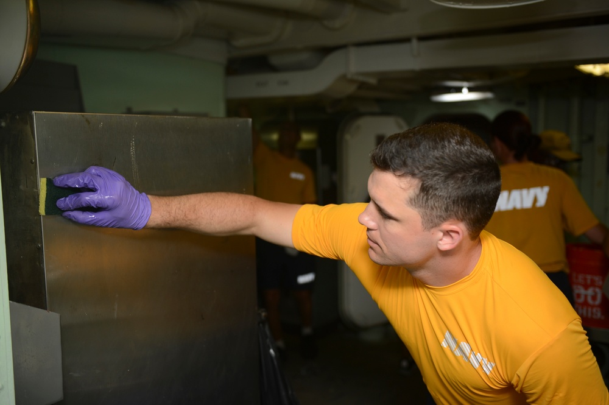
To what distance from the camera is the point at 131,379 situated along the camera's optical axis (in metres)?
1.39

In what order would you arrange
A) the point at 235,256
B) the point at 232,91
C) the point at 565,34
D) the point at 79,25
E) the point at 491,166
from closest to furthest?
1. the point at 491,166
2. the point at 235,256
3. the point at 79,25
4. the point at 565,34
5. the point at 232,91

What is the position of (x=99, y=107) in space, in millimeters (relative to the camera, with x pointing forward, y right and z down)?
(2615, -1031, -478)

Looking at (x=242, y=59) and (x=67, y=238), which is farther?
(x=242, y=59)

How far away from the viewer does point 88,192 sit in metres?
1.19

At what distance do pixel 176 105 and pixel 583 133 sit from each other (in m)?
3.28

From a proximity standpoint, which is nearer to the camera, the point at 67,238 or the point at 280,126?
the point at 67,238

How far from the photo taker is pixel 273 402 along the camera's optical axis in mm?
1893

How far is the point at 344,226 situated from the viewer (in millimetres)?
1568

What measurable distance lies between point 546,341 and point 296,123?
337cm

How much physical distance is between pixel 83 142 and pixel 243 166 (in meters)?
0.56

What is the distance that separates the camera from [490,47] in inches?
108

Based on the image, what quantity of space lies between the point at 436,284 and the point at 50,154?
0.98m

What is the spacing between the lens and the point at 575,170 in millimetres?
4273

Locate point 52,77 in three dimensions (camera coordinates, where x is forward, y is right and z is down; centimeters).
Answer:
(218, -106, -53)

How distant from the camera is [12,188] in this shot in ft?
4.02

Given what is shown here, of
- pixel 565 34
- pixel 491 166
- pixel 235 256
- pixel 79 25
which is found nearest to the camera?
pixel 491 166

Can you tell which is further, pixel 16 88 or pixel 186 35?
pixel 186 35

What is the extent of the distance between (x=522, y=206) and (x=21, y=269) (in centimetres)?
222

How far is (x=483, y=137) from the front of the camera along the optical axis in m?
4.39

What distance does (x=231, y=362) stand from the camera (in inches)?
66.4

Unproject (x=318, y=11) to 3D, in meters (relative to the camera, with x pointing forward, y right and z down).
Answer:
(2.72, 0.07, -1.00)

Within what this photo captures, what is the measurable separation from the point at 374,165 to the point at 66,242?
754 millimetres
